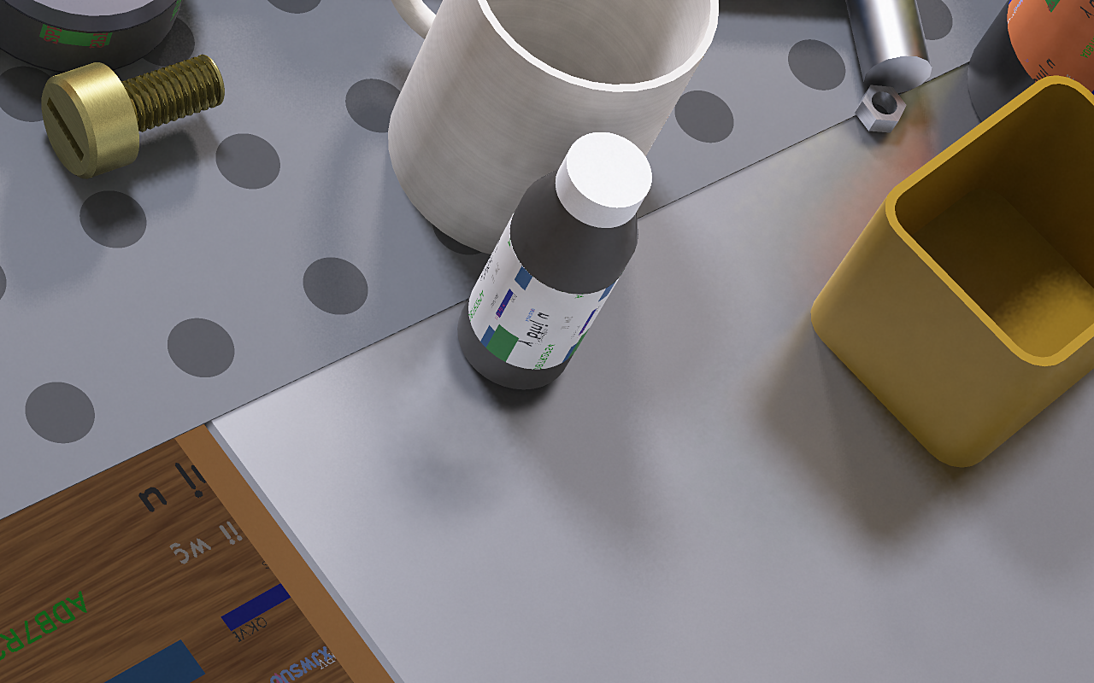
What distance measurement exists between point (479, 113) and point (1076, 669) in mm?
295

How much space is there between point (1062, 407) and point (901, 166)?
0.378 feet

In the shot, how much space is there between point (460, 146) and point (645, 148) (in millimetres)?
66

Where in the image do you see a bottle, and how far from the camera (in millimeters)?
(555, 264), 1209 millimeters

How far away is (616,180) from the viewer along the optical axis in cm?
119.2

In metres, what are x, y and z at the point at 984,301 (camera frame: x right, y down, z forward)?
(0.166, -0.015, 1.355)

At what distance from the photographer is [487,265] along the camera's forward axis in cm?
125.1

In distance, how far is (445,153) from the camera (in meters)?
1.271

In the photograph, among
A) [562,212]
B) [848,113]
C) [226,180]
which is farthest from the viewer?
[848,113]

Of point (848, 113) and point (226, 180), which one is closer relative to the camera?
point (226, 180)

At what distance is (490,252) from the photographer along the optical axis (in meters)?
1.301

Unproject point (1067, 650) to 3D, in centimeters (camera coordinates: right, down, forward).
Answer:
(18.8, 11.2, 128.9)

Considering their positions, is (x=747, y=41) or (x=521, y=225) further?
(x=747, y=41)

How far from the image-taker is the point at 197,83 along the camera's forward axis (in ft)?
4.163

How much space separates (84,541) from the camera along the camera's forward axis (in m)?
1.891

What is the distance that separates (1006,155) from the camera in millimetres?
1363

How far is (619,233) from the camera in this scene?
1.205 m

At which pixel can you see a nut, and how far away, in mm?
[886, 102], 1388 mm

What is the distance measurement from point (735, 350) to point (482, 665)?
0.562ft
